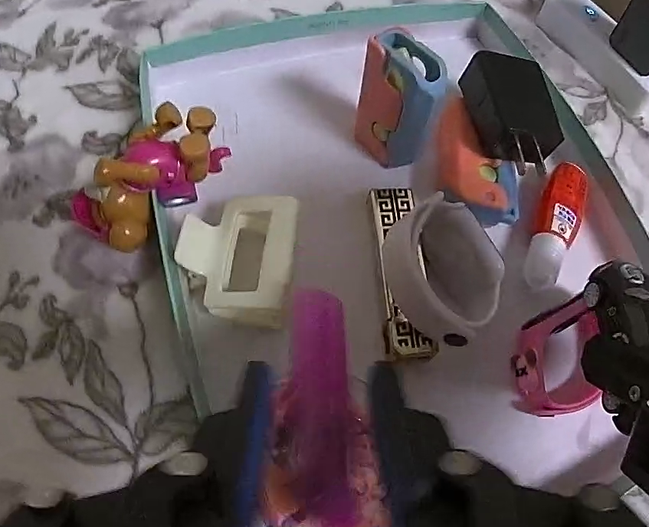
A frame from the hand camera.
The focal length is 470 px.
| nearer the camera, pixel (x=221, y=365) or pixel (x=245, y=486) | pixel (x=245, y=486) |
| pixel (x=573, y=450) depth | 18.5 centimeters |
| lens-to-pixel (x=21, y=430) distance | 17.4 centimeters |
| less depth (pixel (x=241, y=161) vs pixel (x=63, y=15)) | pixel (x=241, y=161) |
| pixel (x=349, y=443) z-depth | 11.6 centimeters |
